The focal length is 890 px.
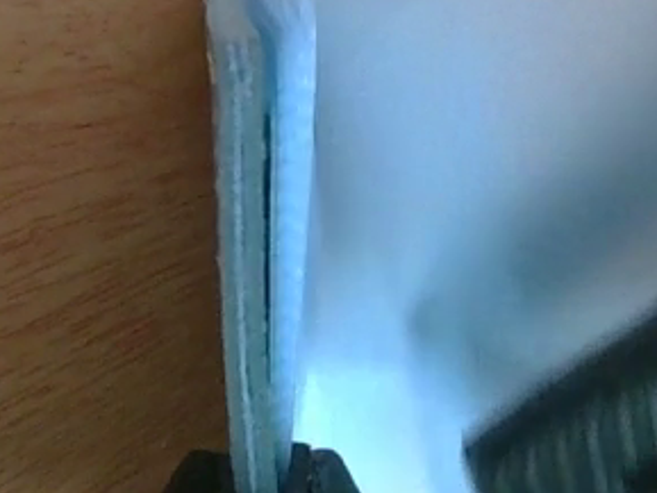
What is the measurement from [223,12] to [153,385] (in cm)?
5.7

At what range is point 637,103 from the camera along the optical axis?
0.356 ft

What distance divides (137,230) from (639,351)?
2.75 inches

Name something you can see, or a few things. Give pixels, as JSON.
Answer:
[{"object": "holder", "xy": [444, 214]}]

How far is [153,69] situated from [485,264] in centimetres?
5.5

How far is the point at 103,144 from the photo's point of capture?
0.405 feet

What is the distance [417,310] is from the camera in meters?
0.125

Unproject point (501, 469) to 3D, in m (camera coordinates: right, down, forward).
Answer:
(0.019, 0.025, 0.103)

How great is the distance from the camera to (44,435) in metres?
0.121

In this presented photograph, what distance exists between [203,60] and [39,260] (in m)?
0.041

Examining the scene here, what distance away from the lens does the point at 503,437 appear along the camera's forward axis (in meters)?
0.103

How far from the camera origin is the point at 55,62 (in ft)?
0.380

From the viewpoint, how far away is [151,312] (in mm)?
133

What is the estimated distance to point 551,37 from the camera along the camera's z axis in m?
0.107

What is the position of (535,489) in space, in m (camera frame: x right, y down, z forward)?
(0.023, 0.027, 0.103)

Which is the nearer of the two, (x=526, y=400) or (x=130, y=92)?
(x=526, y=400)

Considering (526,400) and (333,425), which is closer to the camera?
(526,400)
